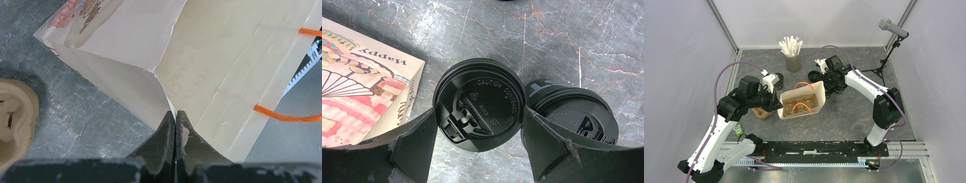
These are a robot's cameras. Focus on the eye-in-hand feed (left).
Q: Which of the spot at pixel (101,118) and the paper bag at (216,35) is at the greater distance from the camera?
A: the spot at pixel (101,118)
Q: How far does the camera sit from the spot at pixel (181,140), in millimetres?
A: 94mm
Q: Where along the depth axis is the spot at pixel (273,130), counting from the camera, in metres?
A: 0.491m
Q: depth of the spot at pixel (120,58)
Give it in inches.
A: 5.2in
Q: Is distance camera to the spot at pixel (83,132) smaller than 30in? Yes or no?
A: yes
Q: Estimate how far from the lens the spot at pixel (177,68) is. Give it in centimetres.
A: 26.0cm
